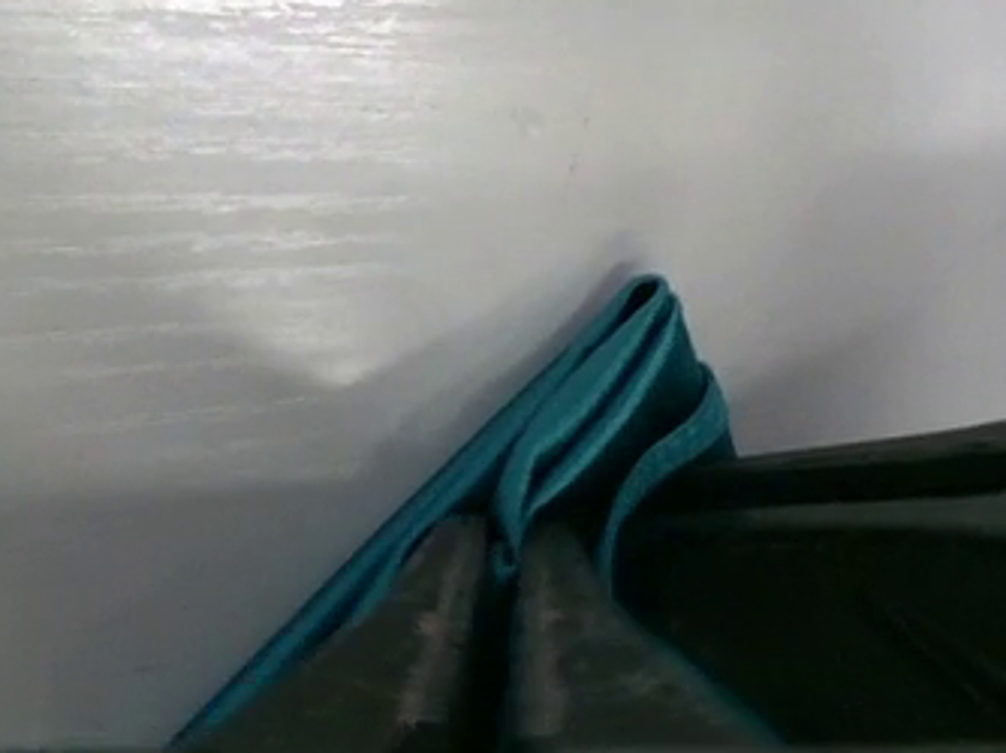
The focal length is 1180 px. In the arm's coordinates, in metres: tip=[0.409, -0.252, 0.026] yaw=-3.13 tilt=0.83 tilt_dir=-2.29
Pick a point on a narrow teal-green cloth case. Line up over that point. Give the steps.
Narrow teal-green cloth case: at (621, 411)
Spot straight below the gripper: (451, 507)
Gap right in the picture ≈ 0.021 m
Gap up in the picture ≈ 0.012 m
Picture right, in the arm's axes = (cos(yaw), sin(yaw)) = (cos(-3.13), sin(-3.13)) = (-1.000, -0.012)
Picture up, in the arm's axes = (-sin(yaw), cos(yaw)) = (0.012, -1.000)
Move = gap right × picture right + gap up × picture up = 0.021 × (-1.000, -0.012) + 0.012 × (0.012, -1.000) = (-0.021, -0.012) m
Target = tip + move = (0.409, -0.252) + (-0.021, -0.012) = (0.388, -0.264) m
Length of the move = √((-0.021)² + (-0.012)²) = 0.024 m
Lined up already (within 0.02 m)? 0.024 ≥ 0.02, so no
